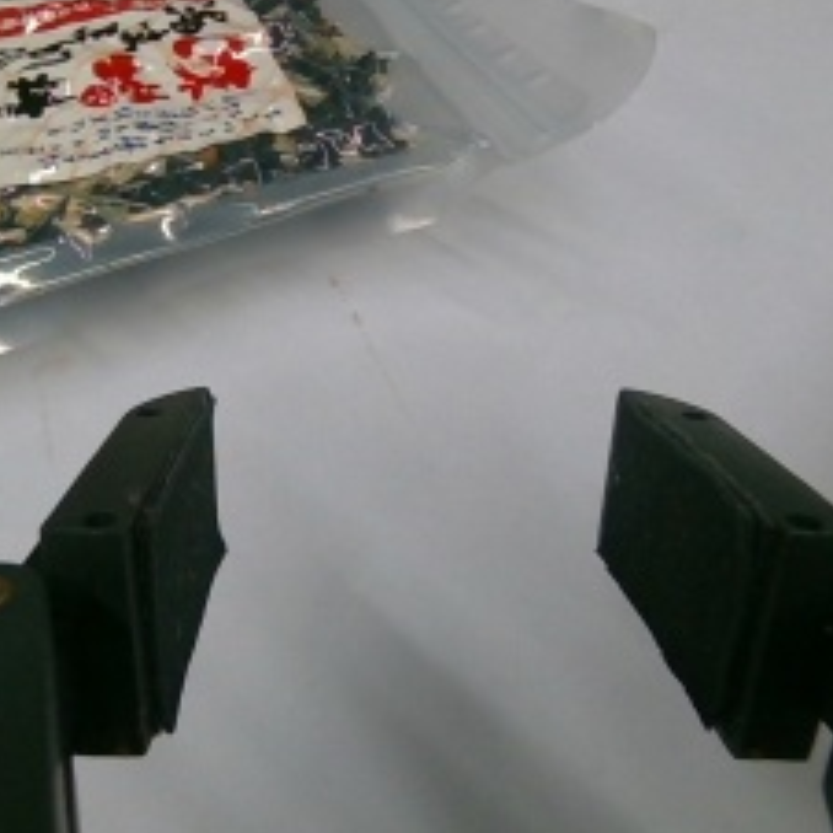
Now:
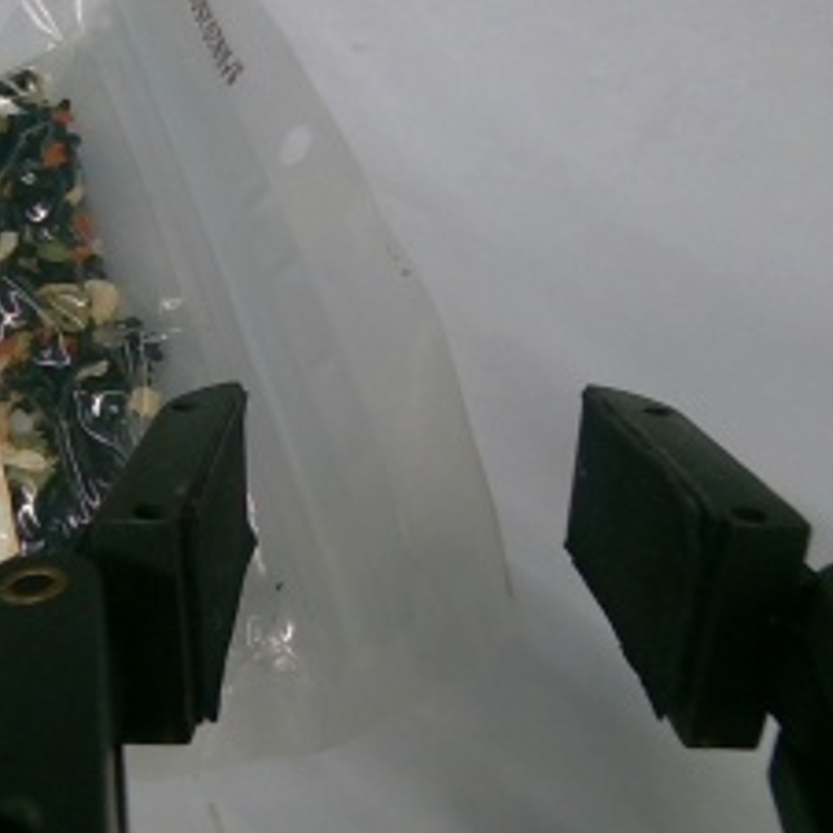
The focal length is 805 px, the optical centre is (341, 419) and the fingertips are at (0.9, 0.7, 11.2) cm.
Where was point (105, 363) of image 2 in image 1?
[354, 63]
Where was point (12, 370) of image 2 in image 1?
[290, 60]
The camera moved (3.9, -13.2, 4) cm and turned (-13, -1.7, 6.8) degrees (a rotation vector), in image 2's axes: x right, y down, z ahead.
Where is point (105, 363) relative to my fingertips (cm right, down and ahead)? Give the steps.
In image 1: (354, 63)
Lens distortion: small
Corrected for the turn = (354, 63) rotated by (13, 1.7, -6.8) degrees = (321, -184)
Parallax in y = -184 - 363 = -547 px
Pixels from centre = -184 - 419 = -603 px
Depth = (focal length * move down - pixels from centre * move ahead) / parallax = (805 * (-13.2) - (-603) * 4) / (-547) = (-10626 - (-2412)) / (-547) = -8214 / (-547) = 15.0 cm
Right of the camera = (x - centre x) * depth / focal length = (105 - 341) * 15.0 / 805 = -4.4 cm
Down from the camera = (y - centre y) * depth / focal length = (363 - 419) * 15.0 / 805 = -1.0 cm
From the fingertips = (right, down, depth) - fingertips = (-4.4, -1.0, 15.0) - (0.9, 0.7, 11.2) = (-5.3, -1.7, 3.8) cm
Between the fingers? no
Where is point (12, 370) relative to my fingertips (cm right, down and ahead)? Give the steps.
In image 1: (290, 60)
Lens distortion: small
Corrected for the turn = (290, 60) rotated by (13, 1.7, -6.8) degrees = (249, -178)
Parallax in y = -178 - 370 = -548 px
Pixels from centre = -178 - 419 = -597 px
Depth = (focal length * move down - pixels from centre * move ahead) / parallax = (805 * (-13.2) - (-597) * 4) / (-548) = (-10626 - (-2388)) / (-548) = -8238 / (-548) = 15.0 cm
Right of the camera = (x - centre x) * depth / focal length = (12 - 341) * 15.0 / 805 = -6.1 cm
Down from the camera = (y - centre y) * depth / focal length = (370 - 419) * 15.0 / 805 = -0.9 cm
From the fingertips = (right, down, depth) - fingertips = (-6.1, -0.9, 15.0) - (0.9, 0.7, 11.2) = (-7.0, -1.6, 3.8) cm
Between the fingers? no
